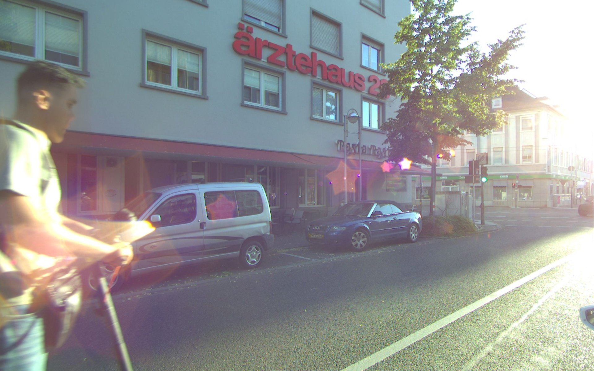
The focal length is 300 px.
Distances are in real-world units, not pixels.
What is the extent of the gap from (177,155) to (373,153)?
10889 mm

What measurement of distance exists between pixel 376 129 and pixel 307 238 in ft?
32.0

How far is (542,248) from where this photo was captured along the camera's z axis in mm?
8099

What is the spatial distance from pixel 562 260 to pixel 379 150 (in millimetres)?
10451

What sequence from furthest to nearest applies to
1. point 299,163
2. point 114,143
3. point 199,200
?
1. point 299,163
2. point 114,143
3. point 199,200

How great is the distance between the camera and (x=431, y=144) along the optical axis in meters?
11.6

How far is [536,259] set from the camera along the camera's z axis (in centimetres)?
674

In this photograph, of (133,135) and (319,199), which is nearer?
(133,135)

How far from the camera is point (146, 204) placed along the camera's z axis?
5.06 meters

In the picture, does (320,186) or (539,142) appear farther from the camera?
(539,142)

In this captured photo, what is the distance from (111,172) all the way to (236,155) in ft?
12.0

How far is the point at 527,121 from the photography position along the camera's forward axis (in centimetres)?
3635

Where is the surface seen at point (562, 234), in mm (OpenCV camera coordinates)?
(9539, 1615, 11046)

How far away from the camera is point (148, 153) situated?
750cm

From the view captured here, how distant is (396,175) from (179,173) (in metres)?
11.7

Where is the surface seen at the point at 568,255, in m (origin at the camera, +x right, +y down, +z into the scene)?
(6.37, 1.55, 7.19)

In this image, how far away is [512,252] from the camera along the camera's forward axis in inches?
301

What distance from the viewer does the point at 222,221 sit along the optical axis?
5939 millimetres

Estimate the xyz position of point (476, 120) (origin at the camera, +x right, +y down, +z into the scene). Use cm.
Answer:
(631, -230, 1082)

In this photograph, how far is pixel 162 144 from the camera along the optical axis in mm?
8879

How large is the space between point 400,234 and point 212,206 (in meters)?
5.89

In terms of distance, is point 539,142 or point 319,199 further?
point 539,142

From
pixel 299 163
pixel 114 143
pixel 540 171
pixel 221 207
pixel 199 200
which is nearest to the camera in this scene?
pixel 199 200
